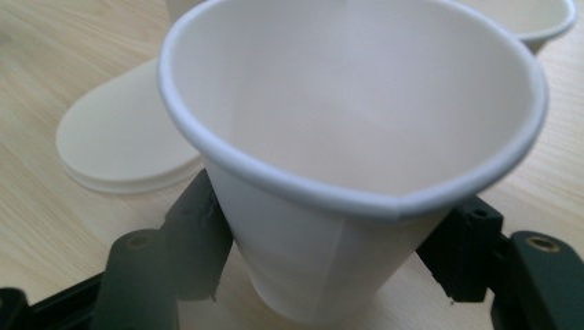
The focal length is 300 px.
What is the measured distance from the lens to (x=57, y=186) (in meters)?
0.160

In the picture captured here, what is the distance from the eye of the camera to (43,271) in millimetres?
129

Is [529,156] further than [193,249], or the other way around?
[529,156]

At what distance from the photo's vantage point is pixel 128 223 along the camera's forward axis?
14.4cm

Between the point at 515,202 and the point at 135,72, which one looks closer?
the point at 515,202

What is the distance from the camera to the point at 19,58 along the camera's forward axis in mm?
244

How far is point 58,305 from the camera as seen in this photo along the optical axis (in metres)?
0.058

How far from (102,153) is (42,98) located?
0.100 m

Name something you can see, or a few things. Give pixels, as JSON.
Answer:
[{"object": "white paper cup", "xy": [331, 171]}]

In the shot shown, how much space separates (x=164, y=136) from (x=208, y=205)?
0.365ft

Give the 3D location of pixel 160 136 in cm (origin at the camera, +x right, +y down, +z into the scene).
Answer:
(-7.4, -1.6, 16.9)

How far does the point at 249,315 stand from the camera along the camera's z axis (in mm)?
118

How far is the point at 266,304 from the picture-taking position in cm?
12.1

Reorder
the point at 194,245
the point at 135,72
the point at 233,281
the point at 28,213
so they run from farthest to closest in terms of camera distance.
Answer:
the point at 135,72, the point at 28,213, the point at 233,281, the point at 194,245

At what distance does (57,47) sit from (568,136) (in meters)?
0.391

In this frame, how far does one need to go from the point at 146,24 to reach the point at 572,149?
0.349 metres

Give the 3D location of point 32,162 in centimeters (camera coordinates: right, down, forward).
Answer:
(-15.0, -0.1, 17.2)

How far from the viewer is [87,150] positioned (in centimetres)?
16.1
